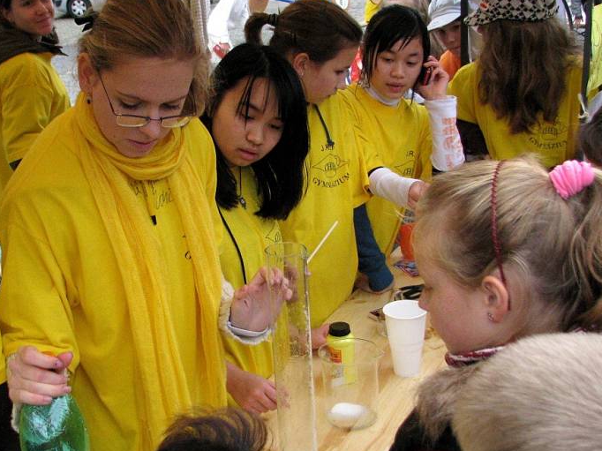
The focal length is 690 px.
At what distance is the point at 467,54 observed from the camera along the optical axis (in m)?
3.41

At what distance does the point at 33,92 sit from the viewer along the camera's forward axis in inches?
124

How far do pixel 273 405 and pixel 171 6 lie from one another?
0.88 meters

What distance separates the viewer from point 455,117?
2.39m

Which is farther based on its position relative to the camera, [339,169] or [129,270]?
[339,169]

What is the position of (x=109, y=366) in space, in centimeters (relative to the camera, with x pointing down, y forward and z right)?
(29, 145, -40)

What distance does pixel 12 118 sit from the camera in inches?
124

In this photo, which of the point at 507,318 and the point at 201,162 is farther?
the point at 201,162

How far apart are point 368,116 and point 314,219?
50 centimetres

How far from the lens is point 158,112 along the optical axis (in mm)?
1400

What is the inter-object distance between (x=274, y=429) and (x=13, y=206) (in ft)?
2.31

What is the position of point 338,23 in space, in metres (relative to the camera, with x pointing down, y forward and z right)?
(-0.63, 2.17, 0.12)

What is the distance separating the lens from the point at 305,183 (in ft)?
6.94

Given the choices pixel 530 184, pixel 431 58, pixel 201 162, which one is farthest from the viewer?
pixel 431 58

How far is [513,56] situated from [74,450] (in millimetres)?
2008

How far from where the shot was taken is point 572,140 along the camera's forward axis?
259 centimetres

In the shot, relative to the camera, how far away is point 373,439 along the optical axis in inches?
56.5

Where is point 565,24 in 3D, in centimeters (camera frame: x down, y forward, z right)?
(-78, 264, 102)

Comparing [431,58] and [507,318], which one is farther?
[431,58]

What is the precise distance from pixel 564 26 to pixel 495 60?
32 centimetres

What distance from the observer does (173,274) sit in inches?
60.4

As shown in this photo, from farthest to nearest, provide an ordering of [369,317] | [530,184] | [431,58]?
[431,58]
[369,317]
[530,184]

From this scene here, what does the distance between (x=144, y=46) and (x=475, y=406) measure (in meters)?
1.00
